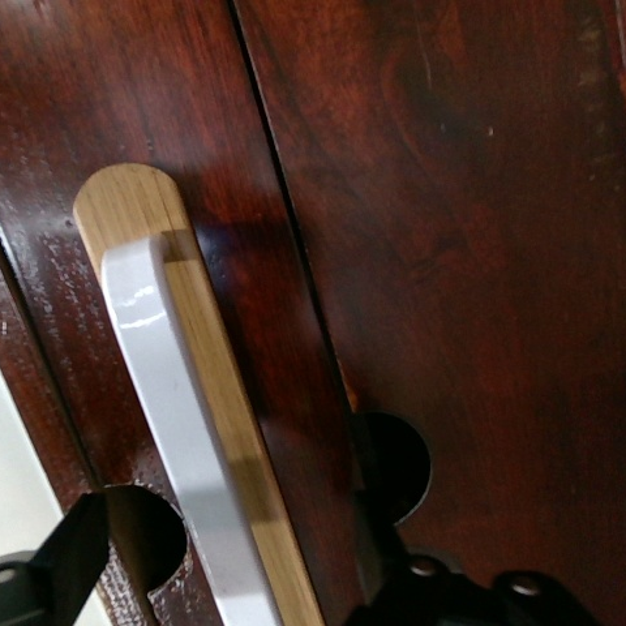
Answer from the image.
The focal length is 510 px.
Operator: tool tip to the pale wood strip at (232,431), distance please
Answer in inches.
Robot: 1 inch.
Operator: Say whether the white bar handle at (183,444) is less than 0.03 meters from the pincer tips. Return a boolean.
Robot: False
